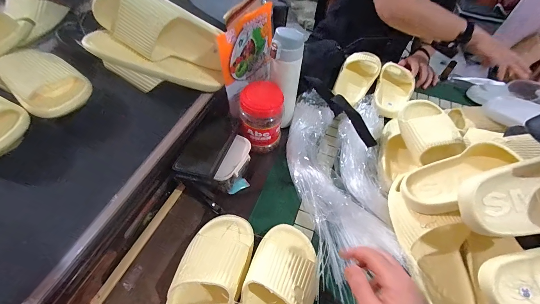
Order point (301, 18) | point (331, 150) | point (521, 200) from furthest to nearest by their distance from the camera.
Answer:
point (301, 18) > point (331, 150) > point (521, 200)

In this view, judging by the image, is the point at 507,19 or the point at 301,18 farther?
the point at 301,18

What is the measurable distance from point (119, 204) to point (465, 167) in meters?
0.551

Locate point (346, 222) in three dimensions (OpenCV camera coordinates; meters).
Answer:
(0.139, 0.127, 0.475)

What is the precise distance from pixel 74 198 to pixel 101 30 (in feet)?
1.039

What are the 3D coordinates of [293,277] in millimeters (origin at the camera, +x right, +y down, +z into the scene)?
(34, 182, 382)

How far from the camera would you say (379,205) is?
0.488 meters

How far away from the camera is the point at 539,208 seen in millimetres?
338

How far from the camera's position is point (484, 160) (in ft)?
1.390

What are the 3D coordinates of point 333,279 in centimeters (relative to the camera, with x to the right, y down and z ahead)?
(10.3, 20.5, 42.4)

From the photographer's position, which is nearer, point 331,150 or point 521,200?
point 521,200

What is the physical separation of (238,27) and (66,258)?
455 mm

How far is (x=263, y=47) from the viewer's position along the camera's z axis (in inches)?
23.11

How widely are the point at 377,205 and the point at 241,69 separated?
0.382 meters

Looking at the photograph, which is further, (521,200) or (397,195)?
(397,195)

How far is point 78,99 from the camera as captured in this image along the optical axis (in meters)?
0.450

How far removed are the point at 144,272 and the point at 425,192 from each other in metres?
0.482

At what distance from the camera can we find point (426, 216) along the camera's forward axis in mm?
425

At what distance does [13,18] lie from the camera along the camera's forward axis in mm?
528

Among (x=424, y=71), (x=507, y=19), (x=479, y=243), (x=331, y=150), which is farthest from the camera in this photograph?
(x=507, y=19)

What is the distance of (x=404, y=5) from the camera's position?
0.717 meters

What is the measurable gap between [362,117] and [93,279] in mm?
572

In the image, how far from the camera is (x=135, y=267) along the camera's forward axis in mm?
437
